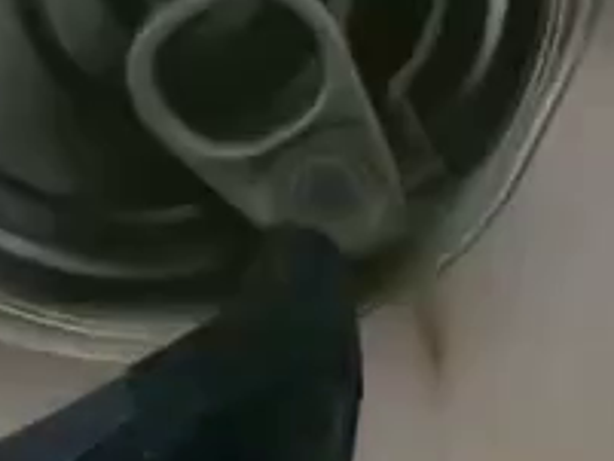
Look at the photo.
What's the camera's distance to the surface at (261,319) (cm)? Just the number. 9.1
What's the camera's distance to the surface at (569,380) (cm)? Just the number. 12.5
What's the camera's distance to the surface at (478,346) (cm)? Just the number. 12.8
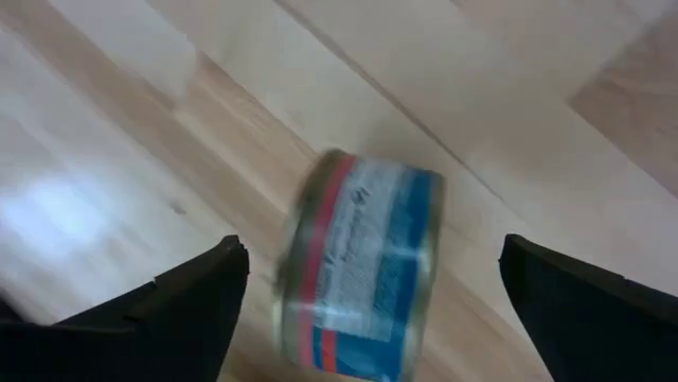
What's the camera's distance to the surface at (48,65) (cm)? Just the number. 22.1
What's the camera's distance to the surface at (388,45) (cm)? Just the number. 14.2
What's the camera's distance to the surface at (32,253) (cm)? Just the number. 32.8
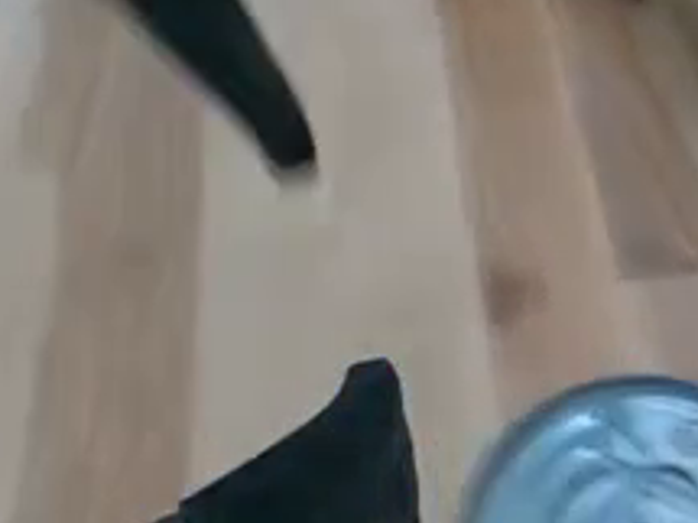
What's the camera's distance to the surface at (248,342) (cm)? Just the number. 32.9
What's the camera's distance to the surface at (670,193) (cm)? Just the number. 33.8
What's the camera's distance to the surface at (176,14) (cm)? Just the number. 19.1
